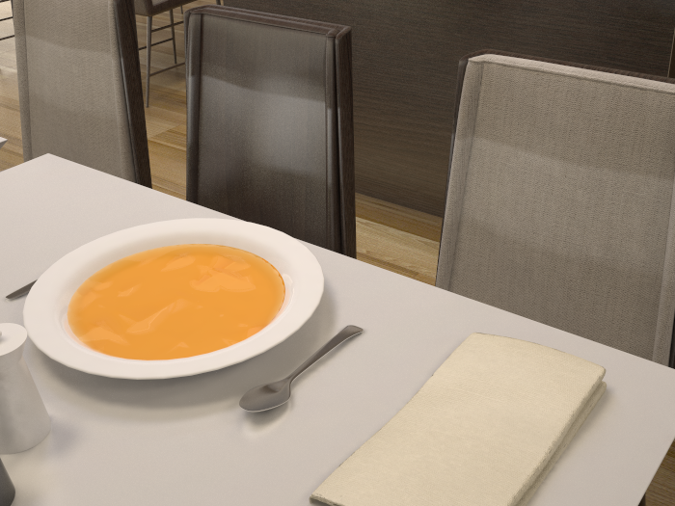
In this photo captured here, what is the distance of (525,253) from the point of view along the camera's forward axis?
4.32 ft

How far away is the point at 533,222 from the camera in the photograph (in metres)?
1.29

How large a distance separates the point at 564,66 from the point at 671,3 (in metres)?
1.04

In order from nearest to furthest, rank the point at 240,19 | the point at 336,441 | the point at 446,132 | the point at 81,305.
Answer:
1. the point at 336,441
2. the point at 81,305
3. the point at 240,19
4. the point at 446,132

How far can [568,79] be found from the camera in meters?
1.20

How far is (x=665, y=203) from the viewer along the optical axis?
3.86 ft

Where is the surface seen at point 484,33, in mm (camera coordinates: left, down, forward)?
(-419, -626, 2399)

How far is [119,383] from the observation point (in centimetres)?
84

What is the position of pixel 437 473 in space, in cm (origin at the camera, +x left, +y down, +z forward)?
(-8, 18, 70)

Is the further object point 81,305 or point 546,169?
point 546,169

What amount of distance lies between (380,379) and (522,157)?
559mm

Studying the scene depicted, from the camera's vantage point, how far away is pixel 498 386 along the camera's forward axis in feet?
2.61

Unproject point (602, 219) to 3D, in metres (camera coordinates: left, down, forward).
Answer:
(-0.38, -0.05, 1.23)

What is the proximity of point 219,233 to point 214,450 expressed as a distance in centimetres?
35

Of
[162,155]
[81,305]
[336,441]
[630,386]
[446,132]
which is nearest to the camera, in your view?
[336,441]

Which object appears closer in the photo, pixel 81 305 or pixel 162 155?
pixel 81 305

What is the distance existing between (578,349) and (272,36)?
0.86 metres

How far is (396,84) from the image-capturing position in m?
2.65

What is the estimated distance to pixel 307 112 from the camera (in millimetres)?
1497

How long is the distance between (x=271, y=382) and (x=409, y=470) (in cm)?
19

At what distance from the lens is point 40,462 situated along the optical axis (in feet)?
2.46

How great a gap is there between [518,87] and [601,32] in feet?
3.59

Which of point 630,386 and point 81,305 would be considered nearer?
point 630,386
